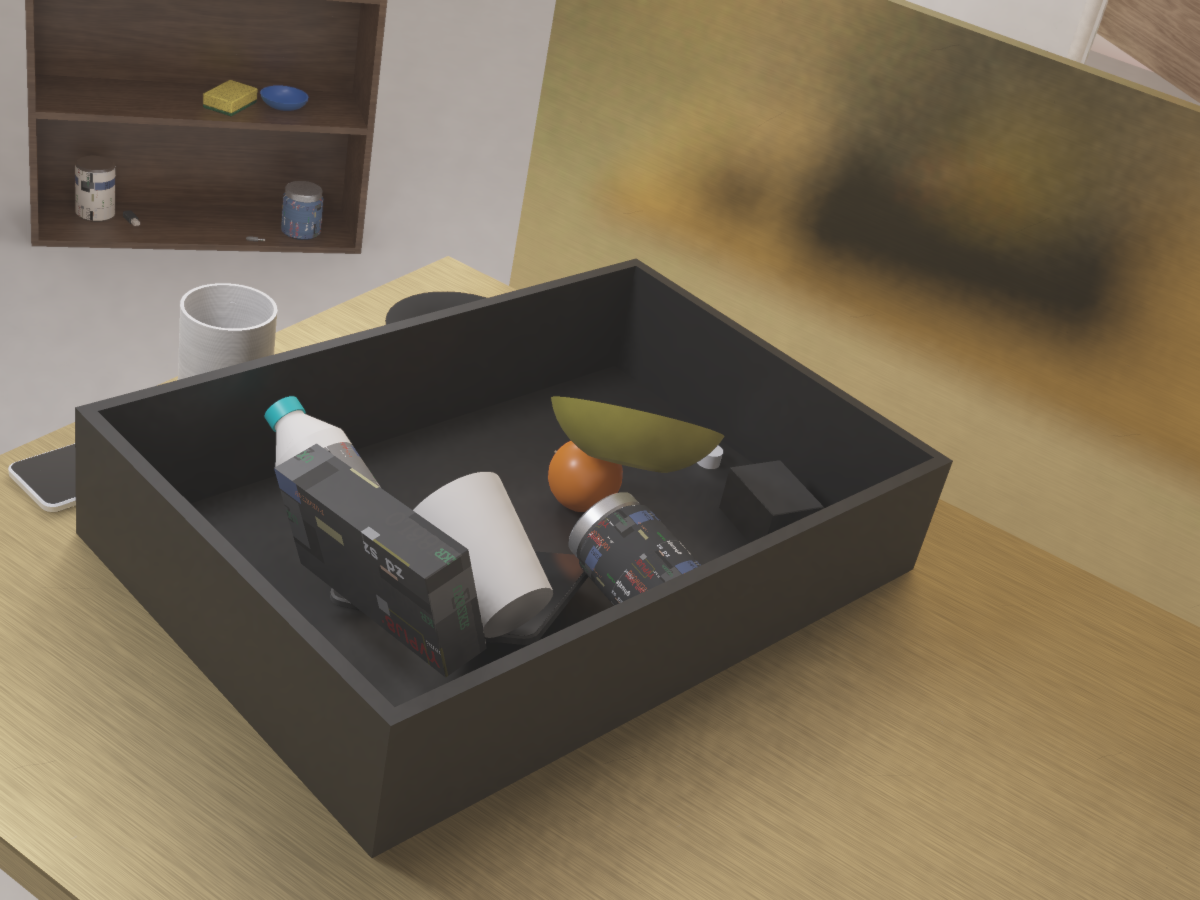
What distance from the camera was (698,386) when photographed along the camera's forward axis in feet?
4.978

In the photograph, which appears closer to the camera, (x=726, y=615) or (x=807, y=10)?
(x=726, y=615)

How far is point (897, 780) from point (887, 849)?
0.073 m

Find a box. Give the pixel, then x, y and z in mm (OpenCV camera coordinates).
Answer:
(765, 499), at (145, 44, 1358)

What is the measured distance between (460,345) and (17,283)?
66.38 inches

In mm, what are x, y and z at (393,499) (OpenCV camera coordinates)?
(-144, 34, 1074)

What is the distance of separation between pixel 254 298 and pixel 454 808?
1.805 feet

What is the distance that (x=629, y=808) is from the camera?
109.1cm

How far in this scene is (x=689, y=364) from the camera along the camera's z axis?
4.981 feet

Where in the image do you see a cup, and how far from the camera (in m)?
[491, 549], 1.115 m

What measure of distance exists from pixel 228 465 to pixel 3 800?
1.214 ft

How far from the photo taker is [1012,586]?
140.2 centimetres

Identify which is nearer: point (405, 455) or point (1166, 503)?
point (405, 455)

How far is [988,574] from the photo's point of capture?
141.1 centimetres

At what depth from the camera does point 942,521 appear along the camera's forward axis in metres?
1.471

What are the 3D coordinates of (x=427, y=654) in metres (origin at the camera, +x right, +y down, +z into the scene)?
(-0.119, 0.142, 1.069)

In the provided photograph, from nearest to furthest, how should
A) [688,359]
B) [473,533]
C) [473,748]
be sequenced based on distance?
1. [473,748]
2. [473,533]
3. [688,359]

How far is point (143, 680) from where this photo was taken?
1110 millimetres

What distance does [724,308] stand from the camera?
5.733 feet
